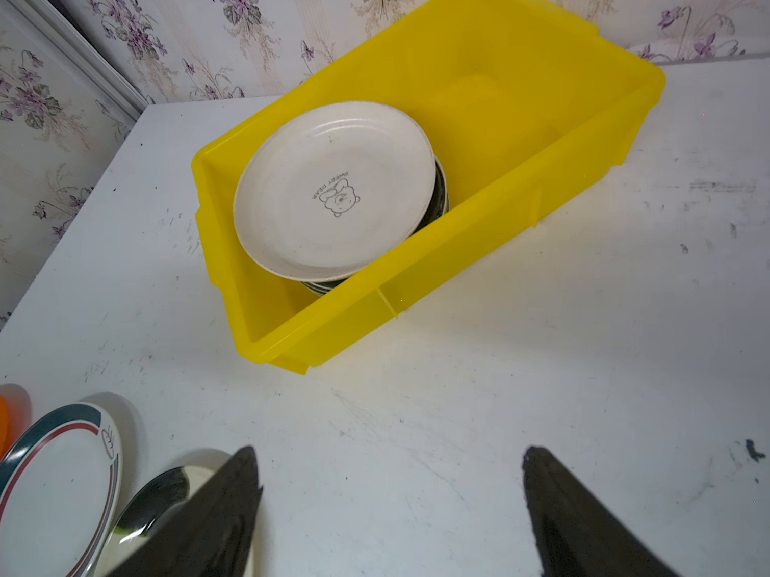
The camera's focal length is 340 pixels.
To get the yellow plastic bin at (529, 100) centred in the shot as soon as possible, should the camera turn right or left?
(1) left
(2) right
2
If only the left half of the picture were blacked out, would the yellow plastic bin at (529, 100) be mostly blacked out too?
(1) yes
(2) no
2
